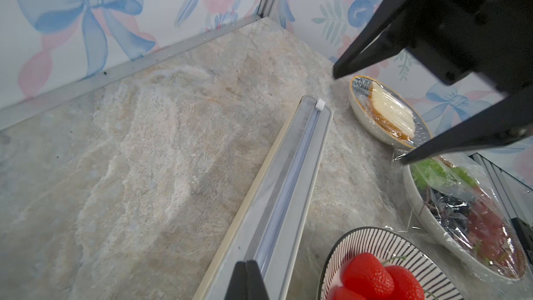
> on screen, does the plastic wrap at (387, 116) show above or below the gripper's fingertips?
Above.
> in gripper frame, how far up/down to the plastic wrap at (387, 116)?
3.0 centimetres down.
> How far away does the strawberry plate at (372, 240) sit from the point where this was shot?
About 22.9 centimetres.
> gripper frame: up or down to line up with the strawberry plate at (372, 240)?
Down.
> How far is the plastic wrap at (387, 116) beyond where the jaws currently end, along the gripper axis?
About 31.9 centimetres.
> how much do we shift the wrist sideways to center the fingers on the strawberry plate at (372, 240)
14.2 centimetres right.
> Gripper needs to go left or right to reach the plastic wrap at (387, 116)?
Right.
